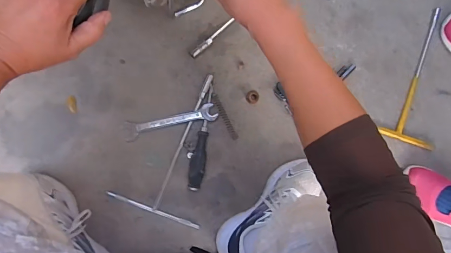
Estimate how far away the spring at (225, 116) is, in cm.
68.8
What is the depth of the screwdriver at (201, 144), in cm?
67.0
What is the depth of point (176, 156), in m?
0.672
